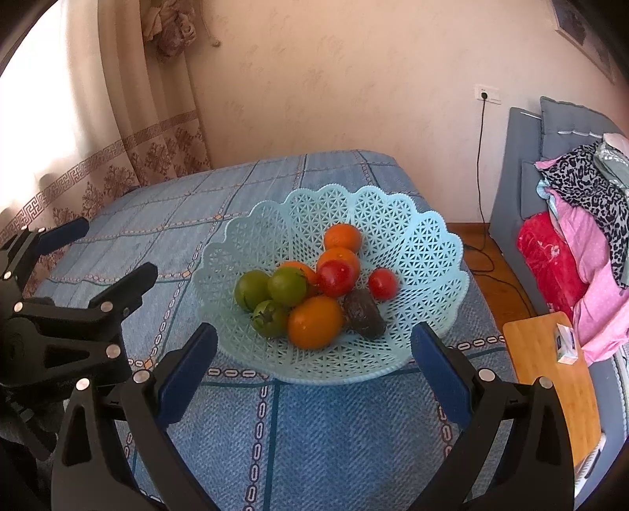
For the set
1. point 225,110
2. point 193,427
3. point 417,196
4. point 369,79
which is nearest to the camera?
point 193,427

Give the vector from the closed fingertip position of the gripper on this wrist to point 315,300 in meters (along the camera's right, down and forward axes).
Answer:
(0.002, -0.007, 0.042)

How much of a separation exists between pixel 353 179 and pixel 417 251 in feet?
0.74

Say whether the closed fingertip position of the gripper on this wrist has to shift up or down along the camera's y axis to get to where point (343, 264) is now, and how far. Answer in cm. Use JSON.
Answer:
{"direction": "up", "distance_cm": 3.2}

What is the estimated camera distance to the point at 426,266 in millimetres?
194

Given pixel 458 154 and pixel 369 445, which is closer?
pixel 369 445

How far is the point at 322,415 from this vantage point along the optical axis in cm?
13.6

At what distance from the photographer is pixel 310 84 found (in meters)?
0.93

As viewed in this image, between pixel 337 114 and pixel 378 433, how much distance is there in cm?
120.8

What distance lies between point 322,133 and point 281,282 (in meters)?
1.12

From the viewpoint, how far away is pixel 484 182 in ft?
3.71

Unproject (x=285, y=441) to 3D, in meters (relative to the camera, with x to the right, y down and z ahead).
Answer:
(-0.017, 0.119, 0.124)

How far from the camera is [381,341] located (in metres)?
0.16

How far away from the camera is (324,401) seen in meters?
0.14

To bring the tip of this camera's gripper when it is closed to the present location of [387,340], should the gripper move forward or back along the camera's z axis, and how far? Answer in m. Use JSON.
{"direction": "forward", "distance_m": 0.031}

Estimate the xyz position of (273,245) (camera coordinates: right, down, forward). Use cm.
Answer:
(-4.1, -1.3, 25.6)

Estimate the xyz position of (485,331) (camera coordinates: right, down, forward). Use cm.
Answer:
(15.0, 6.4, 16.3)

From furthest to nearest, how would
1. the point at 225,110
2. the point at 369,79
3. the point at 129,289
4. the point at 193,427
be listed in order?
the point at 225,110, the point at 369,79, the point at 193,427, the point at 129,289

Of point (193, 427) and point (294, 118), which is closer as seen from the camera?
point (193, 427)

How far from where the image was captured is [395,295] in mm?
202

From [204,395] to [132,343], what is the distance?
0.12 m

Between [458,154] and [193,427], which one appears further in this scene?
[458,154]

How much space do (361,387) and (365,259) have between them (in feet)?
0.43

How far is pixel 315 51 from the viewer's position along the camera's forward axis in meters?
0.81

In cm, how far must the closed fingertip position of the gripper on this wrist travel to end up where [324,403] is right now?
6.4

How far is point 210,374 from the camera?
173 millimetres

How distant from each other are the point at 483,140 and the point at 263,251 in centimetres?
139.6
